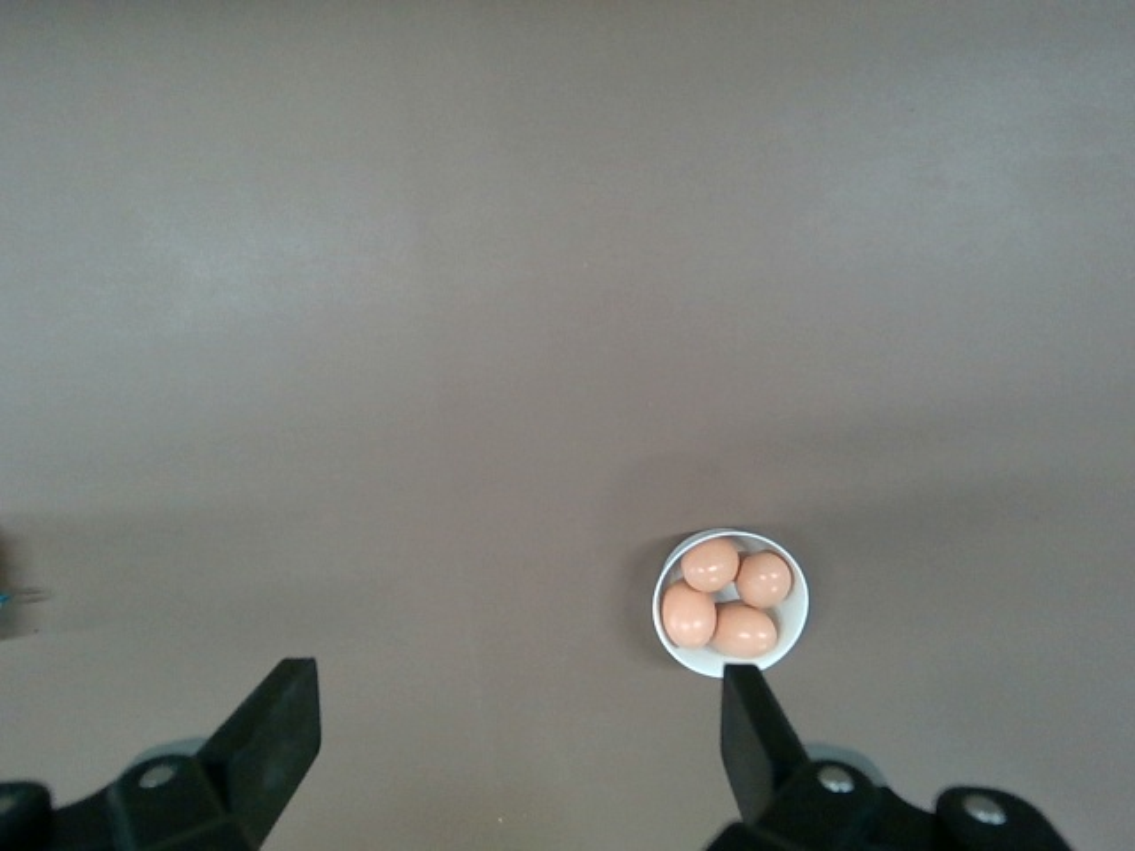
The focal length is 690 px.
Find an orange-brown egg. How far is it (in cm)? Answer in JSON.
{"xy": [747, 630], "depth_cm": 52.0}
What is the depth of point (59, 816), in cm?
10.4
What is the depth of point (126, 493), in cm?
55.4
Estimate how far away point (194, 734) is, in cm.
59.0
